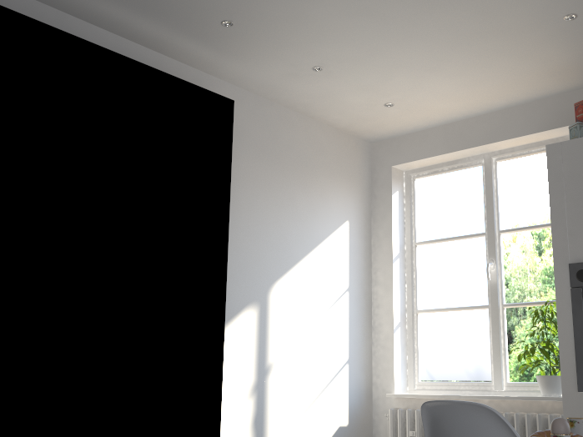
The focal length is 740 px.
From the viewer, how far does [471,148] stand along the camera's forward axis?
15.6 ft

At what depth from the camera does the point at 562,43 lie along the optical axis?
3.77 meters

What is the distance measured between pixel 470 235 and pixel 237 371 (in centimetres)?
181

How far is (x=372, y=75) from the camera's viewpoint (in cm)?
418

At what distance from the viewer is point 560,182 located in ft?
12.3

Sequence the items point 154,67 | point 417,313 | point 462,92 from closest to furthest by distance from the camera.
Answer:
point 154,67 < point 462,92 < point 417,313

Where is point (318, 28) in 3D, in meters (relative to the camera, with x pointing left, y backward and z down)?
(-0.13, -3.66, -0.94)

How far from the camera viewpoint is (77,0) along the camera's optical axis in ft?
11.3

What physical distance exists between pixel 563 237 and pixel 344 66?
4.79 feet

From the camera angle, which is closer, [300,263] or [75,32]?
[75,32]

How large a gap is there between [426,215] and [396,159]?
437 mm

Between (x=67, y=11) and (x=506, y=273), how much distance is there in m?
9.65

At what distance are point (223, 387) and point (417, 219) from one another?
1938 mm

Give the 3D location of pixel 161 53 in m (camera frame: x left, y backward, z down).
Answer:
(0.70, -3.96, -0.89)

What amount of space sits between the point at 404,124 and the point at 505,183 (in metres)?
7.77

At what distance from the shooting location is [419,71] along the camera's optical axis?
412 centimetres

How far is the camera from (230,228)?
4.16 metres

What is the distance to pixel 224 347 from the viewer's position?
3998 mm

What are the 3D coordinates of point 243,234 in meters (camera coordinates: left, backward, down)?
(0.28, -4.22, 0.09)

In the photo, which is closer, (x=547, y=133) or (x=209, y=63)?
(x=209, y=63)

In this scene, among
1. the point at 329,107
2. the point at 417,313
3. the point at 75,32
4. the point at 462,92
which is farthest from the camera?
the point at 417,313

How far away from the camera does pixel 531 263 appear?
11854 millimetres

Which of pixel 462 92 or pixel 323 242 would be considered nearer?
pixel 462 92
